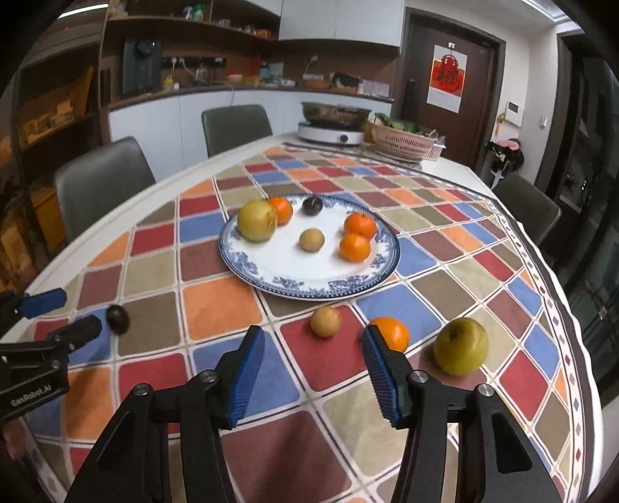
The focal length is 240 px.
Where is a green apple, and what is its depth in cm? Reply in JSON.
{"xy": [460, 346], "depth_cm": 14.9}
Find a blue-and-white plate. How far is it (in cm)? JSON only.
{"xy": [306, 288], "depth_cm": 22.0}
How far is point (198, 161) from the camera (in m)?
1.09
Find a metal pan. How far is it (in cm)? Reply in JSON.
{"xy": [335, 115], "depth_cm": 67.0}
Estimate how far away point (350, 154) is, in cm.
68.7
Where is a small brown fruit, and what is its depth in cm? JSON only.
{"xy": [312, 239], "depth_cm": 26.4}
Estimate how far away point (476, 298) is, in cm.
24.3
